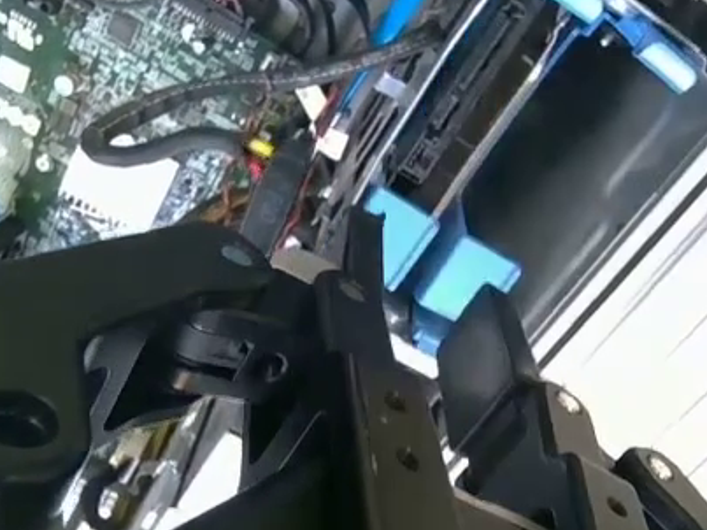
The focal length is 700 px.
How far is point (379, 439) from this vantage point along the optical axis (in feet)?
0.271

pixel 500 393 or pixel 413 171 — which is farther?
pixel 413 171

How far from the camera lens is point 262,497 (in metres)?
0.078

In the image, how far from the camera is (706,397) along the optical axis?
15.98 inches

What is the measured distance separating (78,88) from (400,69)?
0.563 feet

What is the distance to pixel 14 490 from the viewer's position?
0.064 meters

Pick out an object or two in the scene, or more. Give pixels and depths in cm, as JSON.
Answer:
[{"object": "blue carrier", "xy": [442, 267], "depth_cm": 21.0}]

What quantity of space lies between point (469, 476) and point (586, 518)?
1.58 inches

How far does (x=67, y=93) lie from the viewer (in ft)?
1.066

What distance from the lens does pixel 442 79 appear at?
194 millimetres

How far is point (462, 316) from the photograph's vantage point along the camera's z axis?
0.152 m

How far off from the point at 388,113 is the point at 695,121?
9.8 cm

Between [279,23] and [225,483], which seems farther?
[279,23]

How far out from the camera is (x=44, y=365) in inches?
3.00

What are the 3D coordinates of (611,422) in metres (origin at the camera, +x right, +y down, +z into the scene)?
(0.161, 0.098, 0.418)

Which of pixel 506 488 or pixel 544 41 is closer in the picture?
pixel 506 488

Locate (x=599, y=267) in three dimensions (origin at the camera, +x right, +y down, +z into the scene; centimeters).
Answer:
(7.2, 0.1, 19.9)

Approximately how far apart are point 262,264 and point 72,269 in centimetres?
3.2
